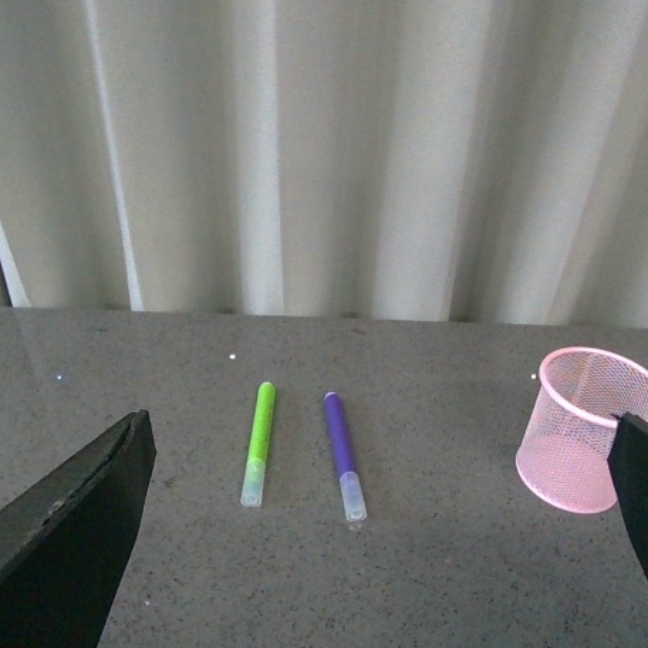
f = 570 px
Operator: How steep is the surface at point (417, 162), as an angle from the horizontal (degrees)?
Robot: 86°
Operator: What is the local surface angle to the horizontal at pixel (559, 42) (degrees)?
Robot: 86°
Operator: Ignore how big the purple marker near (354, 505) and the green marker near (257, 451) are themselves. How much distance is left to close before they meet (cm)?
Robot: 4 cm
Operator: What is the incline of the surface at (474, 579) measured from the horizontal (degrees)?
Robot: 0°
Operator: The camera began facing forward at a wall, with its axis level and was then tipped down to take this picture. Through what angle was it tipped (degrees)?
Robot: 32°
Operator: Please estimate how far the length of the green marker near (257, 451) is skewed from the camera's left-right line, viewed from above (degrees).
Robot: 89°
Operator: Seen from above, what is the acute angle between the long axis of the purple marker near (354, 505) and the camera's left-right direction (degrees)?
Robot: 82°
